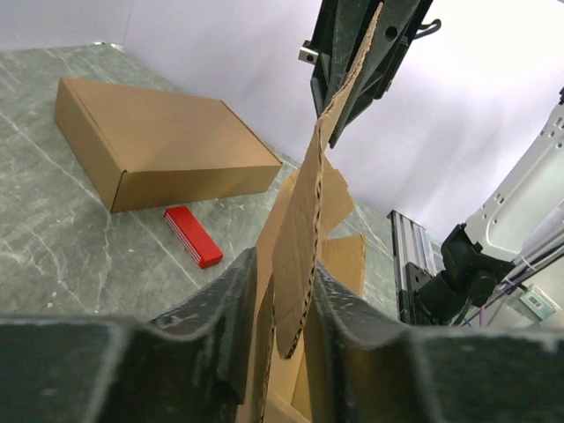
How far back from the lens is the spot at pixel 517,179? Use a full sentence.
The camera is separated from the spot at pixel 517,179 by 0.411 m.
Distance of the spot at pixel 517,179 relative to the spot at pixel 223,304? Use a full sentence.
Between the spot at pixel 223,304 and the spot at pixel 517,179, the distance is 0.446 m.
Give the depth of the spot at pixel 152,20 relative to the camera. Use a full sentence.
As far as I can tell, the spot at pixel 152,20 is 0.719 m from the camera.
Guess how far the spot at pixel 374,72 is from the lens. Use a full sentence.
Along the camera's viewing axis, the spot at pixel 374,72 is 0.259 m out.
